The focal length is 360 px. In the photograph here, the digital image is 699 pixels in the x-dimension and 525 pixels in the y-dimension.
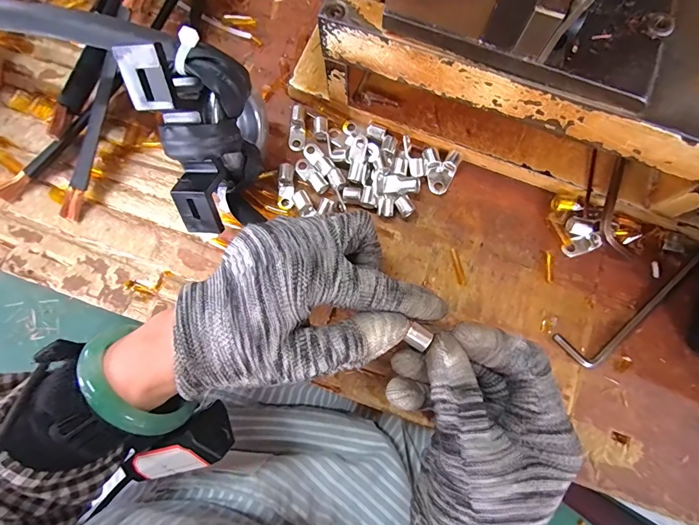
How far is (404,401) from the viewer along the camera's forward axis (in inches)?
7.03

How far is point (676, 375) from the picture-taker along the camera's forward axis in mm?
231

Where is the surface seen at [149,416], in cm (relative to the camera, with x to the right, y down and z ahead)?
(-11.0, 8.4, 19.9)

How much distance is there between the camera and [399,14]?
177 millimetres

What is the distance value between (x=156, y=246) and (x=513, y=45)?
9.69 inches

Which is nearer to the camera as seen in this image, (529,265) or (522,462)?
(522,462)

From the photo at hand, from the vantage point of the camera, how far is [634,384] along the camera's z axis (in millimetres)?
229

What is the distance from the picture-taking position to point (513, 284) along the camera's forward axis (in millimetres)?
244

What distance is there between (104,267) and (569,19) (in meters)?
0.30

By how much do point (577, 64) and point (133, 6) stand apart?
0.922ft

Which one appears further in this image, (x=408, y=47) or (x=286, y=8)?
(x=286, y=8)

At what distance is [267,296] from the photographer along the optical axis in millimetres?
161

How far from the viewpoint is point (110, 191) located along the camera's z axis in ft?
0.88

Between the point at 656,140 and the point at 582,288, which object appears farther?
the point at 582,288

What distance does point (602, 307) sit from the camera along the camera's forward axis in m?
0.24

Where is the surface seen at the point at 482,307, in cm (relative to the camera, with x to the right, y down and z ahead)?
(8.9, 3.0, 24.2)

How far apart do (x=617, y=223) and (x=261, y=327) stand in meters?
0.24

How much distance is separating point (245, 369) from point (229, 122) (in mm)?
139

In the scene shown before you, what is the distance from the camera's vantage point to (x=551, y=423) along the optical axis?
16.6cm

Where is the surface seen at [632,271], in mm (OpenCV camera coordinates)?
(190, 6, 245)

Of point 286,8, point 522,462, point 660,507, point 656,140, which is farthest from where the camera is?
point 286,8

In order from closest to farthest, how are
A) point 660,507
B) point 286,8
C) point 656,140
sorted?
1. point 656,140
2. point 660,507
3. point 286,8

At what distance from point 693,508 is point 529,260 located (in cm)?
17.0
